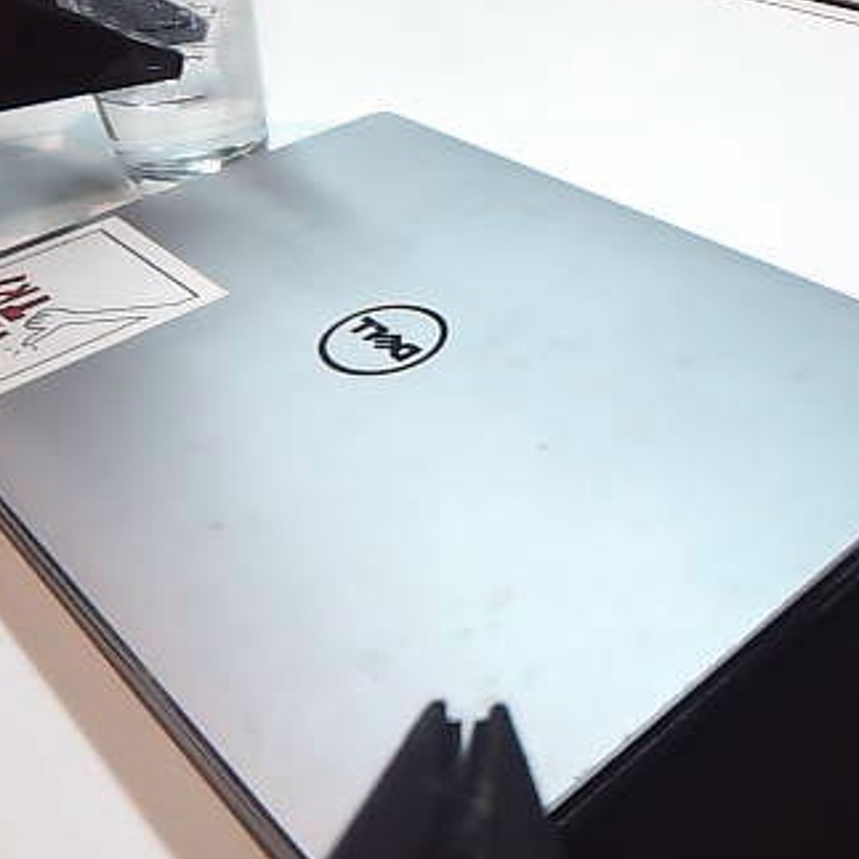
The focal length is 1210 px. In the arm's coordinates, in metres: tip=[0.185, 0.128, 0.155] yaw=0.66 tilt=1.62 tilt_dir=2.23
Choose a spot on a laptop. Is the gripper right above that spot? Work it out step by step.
Laptop: at (365, 426)
Spot straight below the gripper: below the picture
Error right in the picture: about -0.060 m
Error up in the picture: about 0.212 m
Picture right, in the arm's axes = (cos(yaw), sin(yaw)) = (cos(0.66), sin(0.66)) = (0.790, 0.613)
Picture up, in the arm's axes = (-sin(yaw), cos(yaw)) = (-0.613, 0.790)
Move = error right * picture right + error up * picture up = -0.060 * (0.790, 0.613) + 0.212 * (-0.613, 0.790) = (-0.177, 0.131) m
Goal = tip + move = (0.185, 0.128) + (-0.177, 0.131) = (0.008, 0.259) m
Distance to move = sqrt((-0.177)^2 + 0.131^2) = 0.220 m
Lined up (within 0.02 m)? 0.220 >= 0.02, so no
